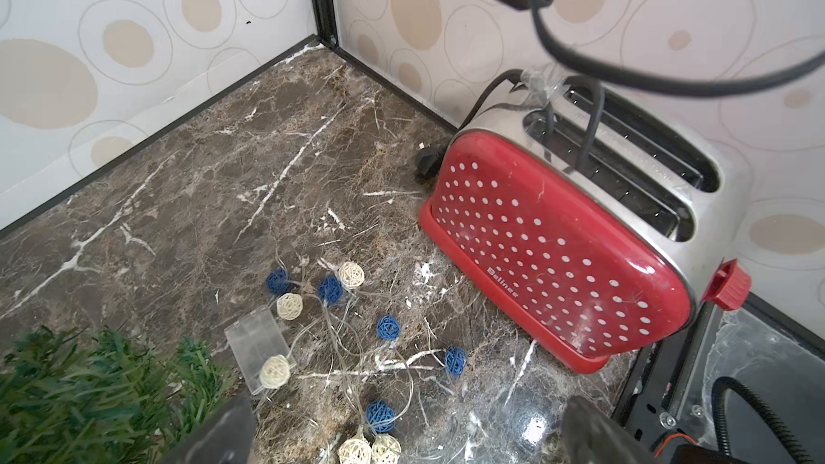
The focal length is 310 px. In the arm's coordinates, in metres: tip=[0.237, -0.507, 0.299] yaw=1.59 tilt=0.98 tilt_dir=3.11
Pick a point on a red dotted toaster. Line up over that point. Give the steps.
Red dotted toaster: pixel (558, 257)
Spot straight below the gripper: (390, 418)
Gap right in the image: about 0.140 m
Gap up in the image: about 0.114 m
Image right, in the arm's axes = (cos(yaw), sin(yaw)) = (cos(1.59), sin(1.59)) = (-0.019, 1.000)
Image up, in the arm's axes = (-sin(yaw), cos(yaw)) = (-1.000, -0.019)
Move = gap right * image right + gap up * image up = 0.140 * (-0.019, 1.000) + 0.114 * (-1.000, -0.019) = (-0.117, 0.138) m
New position = tip + move = (0.237, -0.507) + (-0.117, 0.138) = (0.120, -0.369) m
Length of the move = sqrt((-0.117)^2 + 0.138^2) = 0.181 m
Lined up before the move (within 0.02 m)? 0.181 >= 0.02, so no
